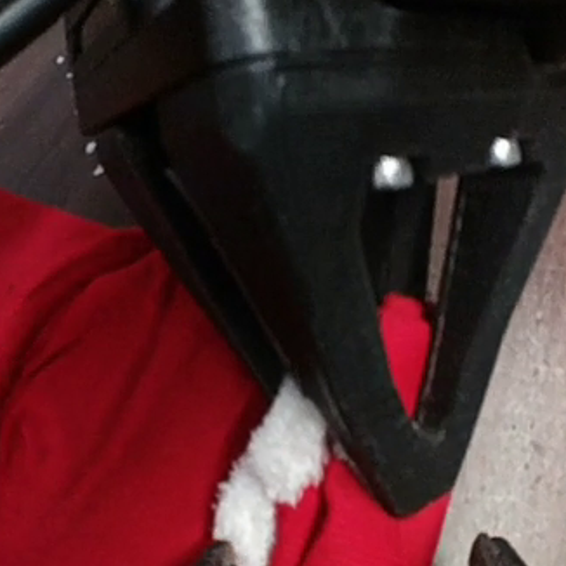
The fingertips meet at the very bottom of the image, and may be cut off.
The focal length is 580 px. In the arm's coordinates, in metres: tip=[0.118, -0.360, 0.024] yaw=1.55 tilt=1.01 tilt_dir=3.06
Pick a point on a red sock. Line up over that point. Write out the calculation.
Red sock: at (13, 375)
Where the gripper would land: (357, 564)
Gap right in the image ≈ -0.076 m
Gap up in the image ≈ 0.033 m
Image right, in the arm's axes = (cos(yaw), sin(yaw)) = (cos(1.55), sin(1.55)) = (0.021, 1.000)
Image up, in the arm's axes = (-sin(yaw), cos(yaw)) = (-1.000, 0.021)
Move = gap right × image right + gap up × image up = -0.076 × (0.021, 1.000) + 0.033 × (-1.000, 0.021) = (-0.035, -0.075) m
New position = tip + move = (0.118, -0.360) + (-0.035, -0.075) = (0.083, -0.435) m
Distance to move = √((-0.035)² + (-0.075)²) = 0.083 m
Lined up before the move (within 0.02 m)? 0.083 ≥ 0.02, so no
